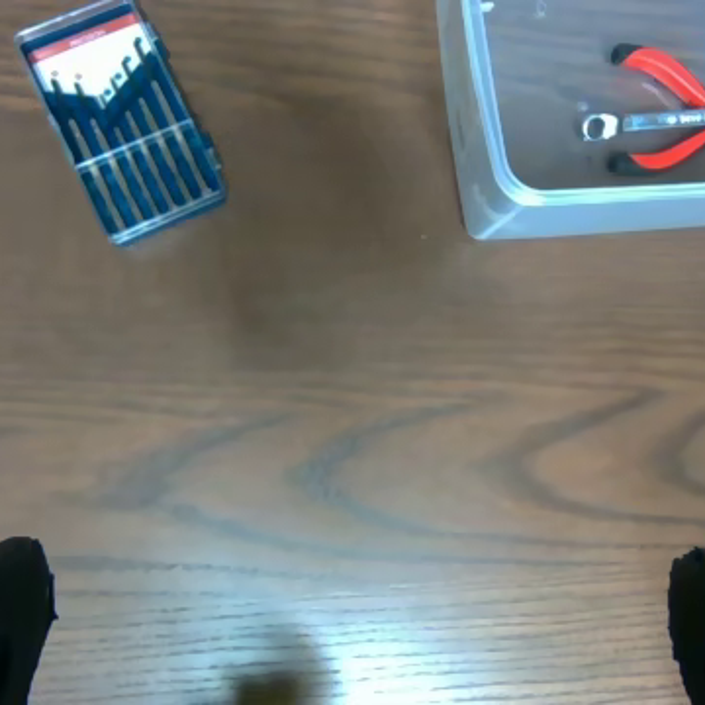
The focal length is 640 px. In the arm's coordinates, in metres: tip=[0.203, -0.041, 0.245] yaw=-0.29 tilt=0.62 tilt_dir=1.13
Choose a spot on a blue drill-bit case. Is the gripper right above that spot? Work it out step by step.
Blue drill-bit case: pixel (138, 145)
Where the gripper would land: (307, 486)
Gap right in the image ≈ -0.099 m
Gap up in the image ≈ 0.183 m
Image right, in the arm's axes = (cos(yaw), sin(yaw)) = (cos(-0.29), sin(-0.29)) = (0.958, -0.286)
Image up, in the arm's axes = (-sin(yaw), cos(yaw)) = (0.286, 0.958)
Move = gap right × image right + gap up × image up = -0.099 × (0.958, -0.286) + 0.183 × (0.286, 0.958) = (-0.043, 0.204) m
New position = tip + move = (0.203, -0.041) + (-0.043, 0.204) = (0.160, 0.163) m
Distance to move = √((-0.043)² + 0.204²) = 0.208 m
Lined up (within 0.02 m)? 0.208 ≥ 0.02, so no
